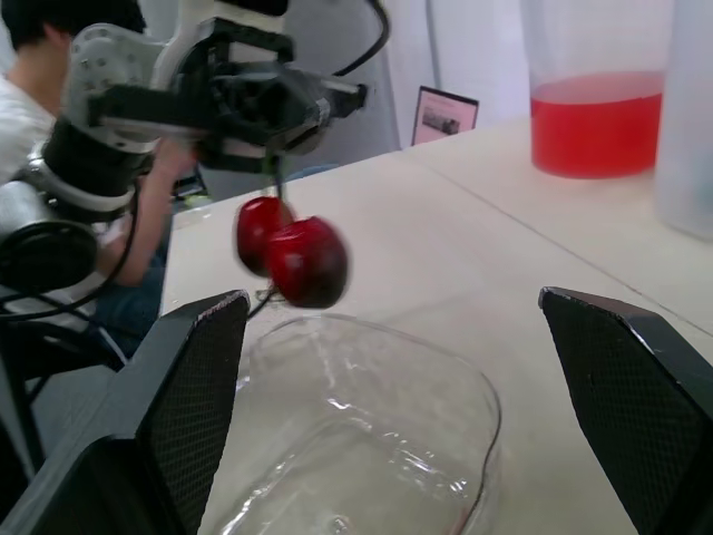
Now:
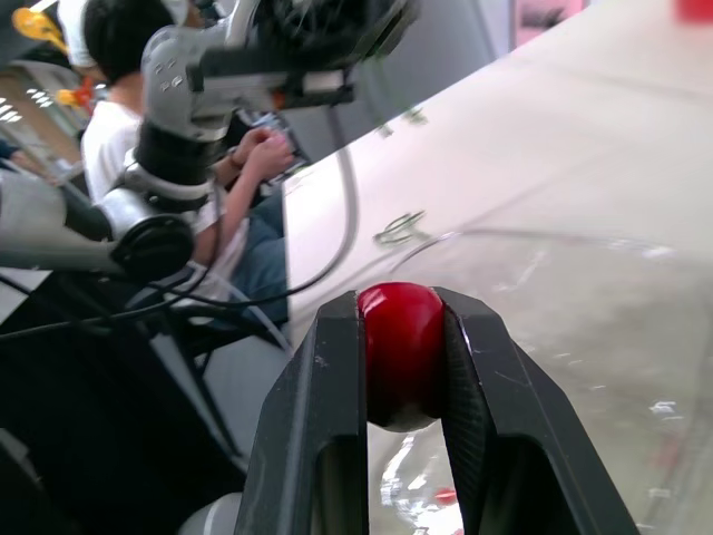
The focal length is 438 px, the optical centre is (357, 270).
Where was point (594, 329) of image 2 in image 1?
[423, 415]
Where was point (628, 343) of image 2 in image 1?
[446, 431]
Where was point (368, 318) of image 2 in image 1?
on the gripper
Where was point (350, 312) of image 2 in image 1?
on the gripper
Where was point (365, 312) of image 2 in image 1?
on the gripper
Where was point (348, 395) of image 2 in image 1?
on the gripper
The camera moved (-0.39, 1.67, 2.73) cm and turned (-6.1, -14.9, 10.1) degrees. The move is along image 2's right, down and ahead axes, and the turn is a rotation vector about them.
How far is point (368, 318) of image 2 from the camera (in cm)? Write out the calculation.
In image 1: it moves with the camera, so can't triangulate
Estimated depth ≈ 8.2 cm
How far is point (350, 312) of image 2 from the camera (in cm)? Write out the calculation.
In image 1: it moves with the camera, so can't triangulate
Estimated depth ≈ 7.9 cm
